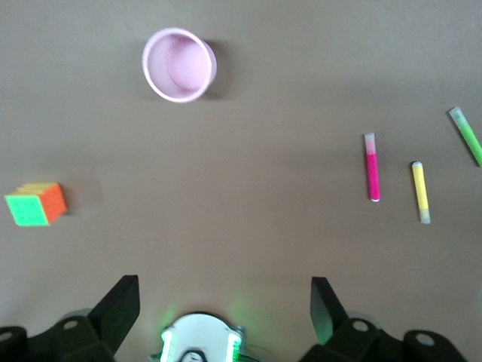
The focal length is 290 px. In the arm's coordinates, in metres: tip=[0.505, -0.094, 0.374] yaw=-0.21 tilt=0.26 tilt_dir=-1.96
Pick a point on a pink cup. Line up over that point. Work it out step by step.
Pink cup: pixel (179, 65)
Going straight down, the gripper lands at: (246, 148)
Error right in the image ≈ -0.103 m
Error up in the image ≈ 0.138 m
Image right, in the arm's axes = (cos(yaw), sin(yaw)) = (cos(-0.21), sin(-0.21)) = (0.978, -0.208)
Image up, in the arm's axes = (-sin(yaw), cos(yaw)) = (0.208, 0.978)
Move = error right × image right + error up × image up = -0.103 × (0.978, -0.208) + 0.138 × (0.208, 0.978) = (-0.072, 0.156) m
Target = tip + move = (0.505, -0.094) + (-0.072, 0.156) = (0.433, 0.062) m
Distance to move = √((-0.072)² + 0.156²) = 0.172 m
Lined up to begin with (within 0.02 m)? 0.172 ≥ 0.02, so no
